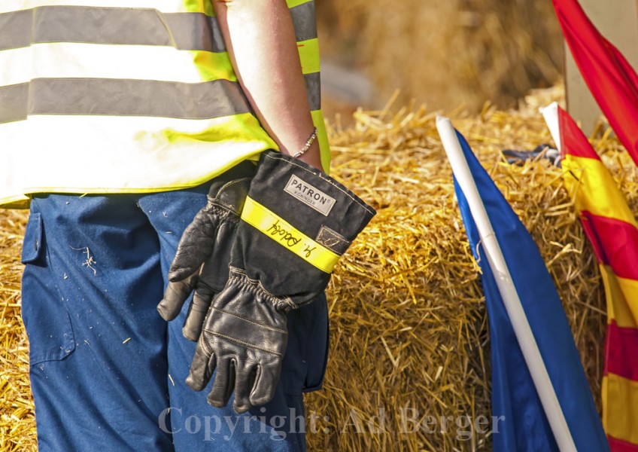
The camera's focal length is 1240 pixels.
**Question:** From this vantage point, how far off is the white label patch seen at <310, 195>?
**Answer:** 162.2 cm.

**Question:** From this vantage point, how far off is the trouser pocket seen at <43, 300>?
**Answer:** 172.2 cm.

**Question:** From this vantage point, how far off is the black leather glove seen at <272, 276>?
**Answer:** 162.1 cm.

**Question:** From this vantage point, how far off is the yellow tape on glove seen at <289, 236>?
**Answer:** 162.5 cm.

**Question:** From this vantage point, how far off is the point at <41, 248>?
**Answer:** 169.0 cm.

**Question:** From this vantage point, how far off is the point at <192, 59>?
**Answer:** 159.6 cm.

